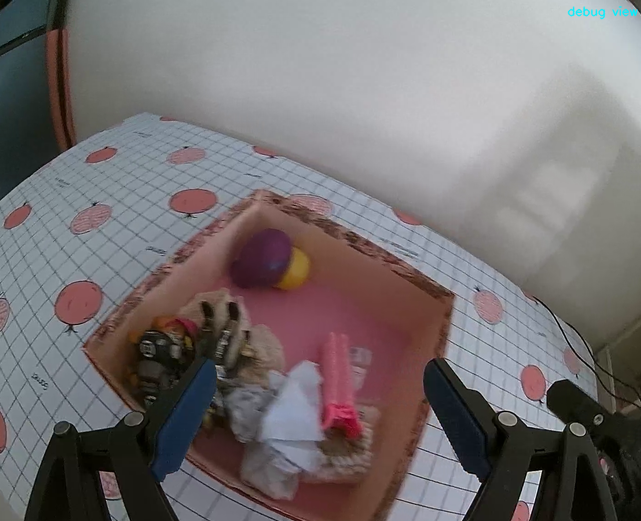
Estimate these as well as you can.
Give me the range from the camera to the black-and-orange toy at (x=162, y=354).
6.4 inches
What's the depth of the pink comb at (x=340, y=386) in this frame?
8.3 inches
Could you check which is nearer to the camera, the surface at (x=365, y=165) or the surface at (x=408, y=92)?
the surface at (x=408, y=92)
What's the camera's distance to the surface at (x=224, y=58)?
17.9 inches
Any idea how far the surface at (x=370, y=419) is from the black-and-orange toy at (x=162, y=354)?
6.9 inches
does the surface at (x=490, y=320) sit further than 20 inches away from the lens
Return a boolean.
false
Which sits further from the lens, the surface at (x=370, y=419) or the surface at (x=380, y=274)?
the surface at (x=380, y=274)
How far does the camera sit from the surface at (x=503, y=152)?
14.6 inches
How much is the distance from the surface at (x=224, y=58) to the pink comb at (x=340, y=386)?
24.5 inches
